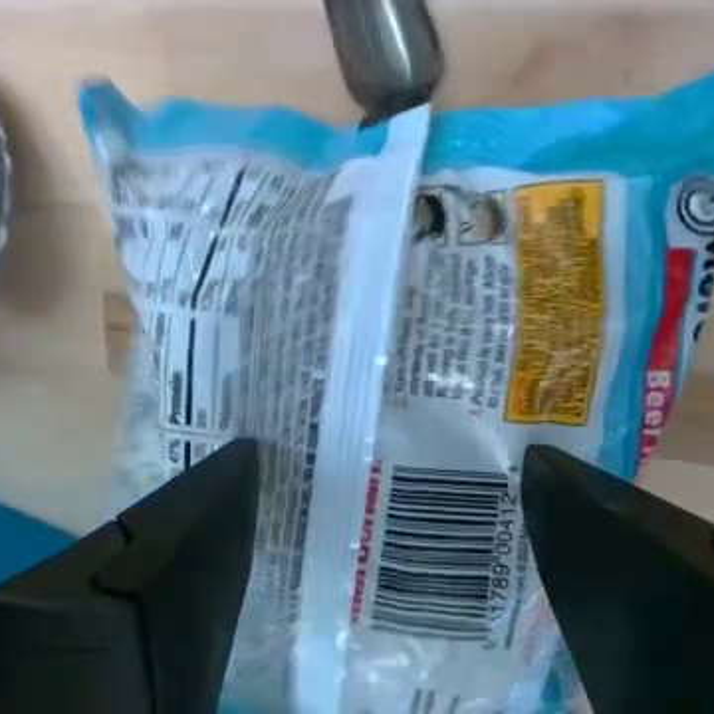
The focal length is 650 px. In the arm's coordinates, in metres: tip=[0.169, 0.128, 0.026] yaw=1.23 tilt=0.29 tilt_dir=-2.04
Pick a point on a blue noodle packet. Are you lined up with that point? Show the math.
Blue noodle packet: at (433, 377)
Going straight down, the gripper lands at: (396, 469)
Offset right in the image: about 0.005 m
Offset up in the image: about 0.016 m
Image right, in the arm's axes = (cos(yaw), sin(yaw)) = (cos(1.23), sin(1.23)) = (0.334, 0.942)
Image up, in the arm's axes = (-sin(yaw), cos(yaw)) = (-0.942, 0.334)
Move = offset right * image right + offset up * image up = 0.005 * (0.334, 0.942) + 0.016 * (-0.942, 0.334) = (-0.013, 0.010) m
Target = tip + move = (0.169, 0.128) + (-0.013, 0.010) = (0.156, 0.138) m
Distance to move = sqrt((-0.013)^2 + 0.010^2) = 0.016 m
Lined up (within 0.02 m)? 0.016 < 0.02, so yes
